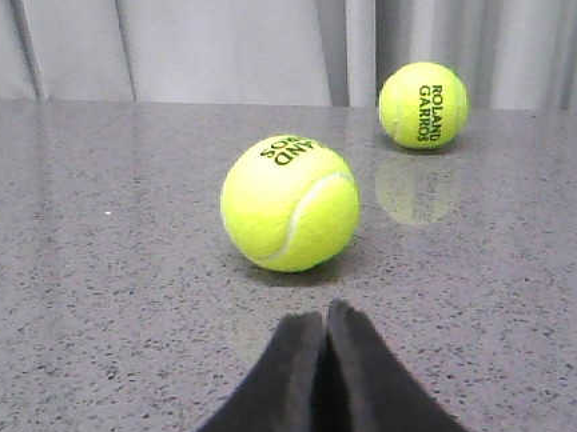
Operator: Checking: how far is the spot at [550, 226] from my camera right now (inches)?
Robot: ~15.0 inches.
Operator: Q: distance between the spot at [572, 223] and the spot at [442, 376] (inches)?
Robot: ~7.1 inches.
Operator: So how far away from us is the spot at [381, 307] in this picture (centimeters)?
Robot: ~30.3 centimeters.
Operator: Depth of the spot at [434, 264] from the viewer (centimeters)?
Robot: ~34.0 centimeters.
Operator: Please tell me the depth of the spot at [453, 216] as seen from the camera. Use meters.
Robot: ~0.397 meters.
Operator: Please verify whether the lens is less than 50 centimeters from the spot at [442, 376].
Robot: Yep.
